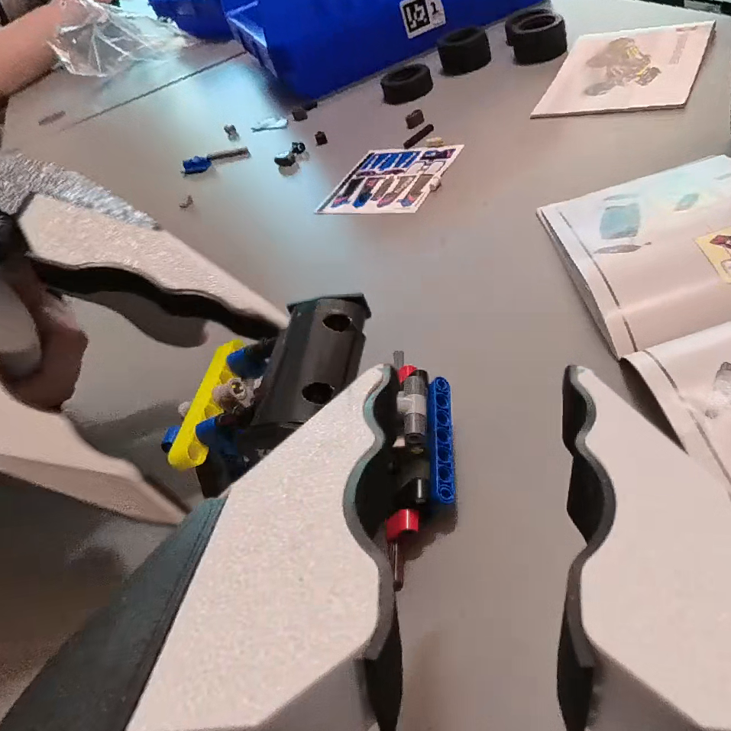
**Question:** The spot at [658, 541] is how far from the spot at [467, 21], in centimetres? Return JSON.
**Answer:** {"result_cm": 64.5}

**Question:** Give me the range from the camera to the spot at [467, 21]. Give it in centimetres. Return JSON.
**Answer:** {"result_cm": 61.5}

**Question:** Say which is nearer to the lens: the spot at [658, 541] or the spot at [502, 322]. Return JSON.
**Answer:** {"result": "spot at [658, 541]"}

**Question:** In this picture, how far from the camera is the spot at [55, 502], in centimetres? Return JSON.
**Answer:** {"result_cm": 30.5}

**Question:** So how far away from us is the spot at [137, 622] in this picture, in centimetres? Return JSON.
**Answer:** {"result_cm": 7.7}

**Question:** What's the z-distance of the spot at [80, 716] from the camera, in centimetres? Return JSON.
**Answer:** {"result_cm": 6.7}

